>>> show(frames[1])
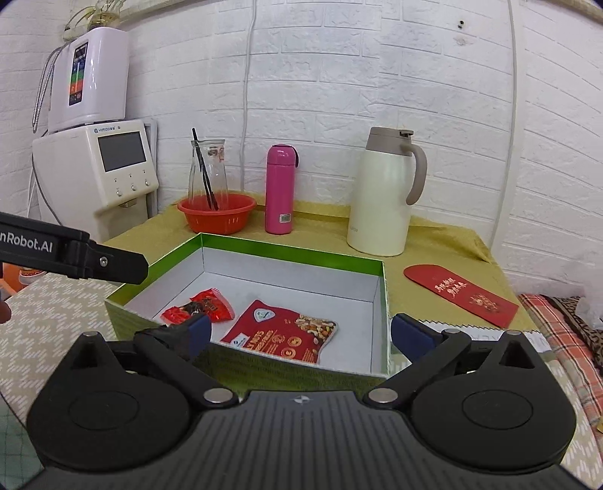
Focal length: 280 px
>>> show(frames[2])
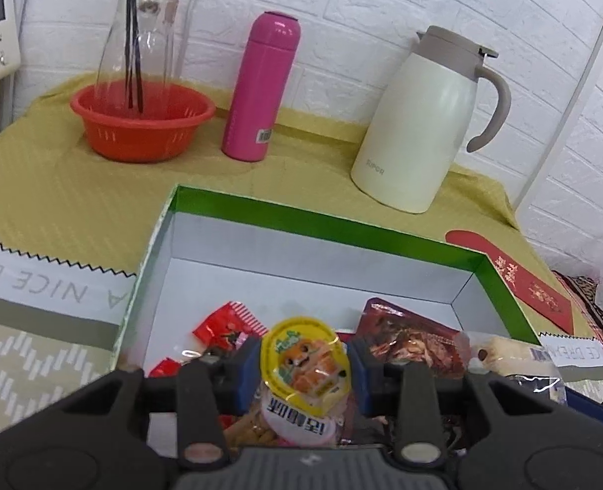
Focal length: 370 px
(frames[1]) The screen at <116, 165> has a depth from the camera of 595 mm.
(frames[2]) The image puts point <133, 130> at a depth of 355 mm.
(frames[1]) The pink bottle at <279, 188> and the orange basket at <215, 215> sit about 152 mm from each other.
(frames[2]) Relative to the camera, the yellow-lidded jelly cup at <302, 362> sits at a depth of 143 mm.
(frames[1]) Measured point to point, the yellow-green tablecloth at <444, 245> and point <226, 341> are 544 mm apart.
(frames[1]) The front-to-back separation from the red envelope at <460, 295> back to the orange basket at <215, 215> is 139 mm.
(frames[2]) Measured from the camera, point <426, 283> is 333 mm away.
